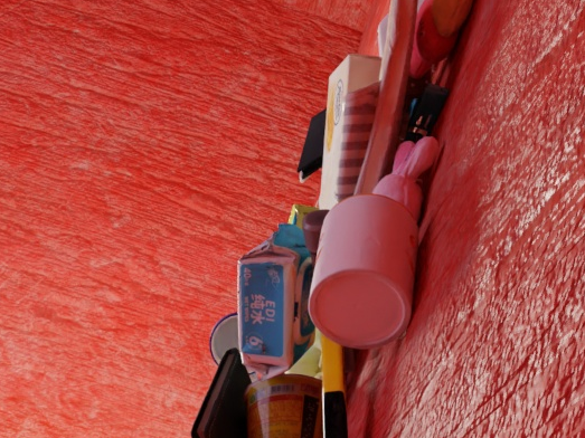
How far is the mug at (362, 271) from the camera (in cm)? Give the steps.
Edge pixels: (374, 194), (355, 348)
Physical size ≈ 12.5 cm
Size in the image = √((374 − 355)² + (348 − 194)²) = 155 px
Focal length ≈ 1030 px
Distance = focal length × physical size ÷ size in the image = 1030 × 12.5 ÷ 155 = 83.1 cm
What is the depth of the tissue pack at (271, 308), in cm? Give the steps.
Edge pixels: (280, 224), (282, 371)
Physical size ≈ 14.4 cm
Size in the image = √((282 − 280)² + (371 − 224)²) = 147 px
Distance = focal length × physical size ÷ size in the image = 1030 × 14.4 ÷ 147 = 100.9 cm
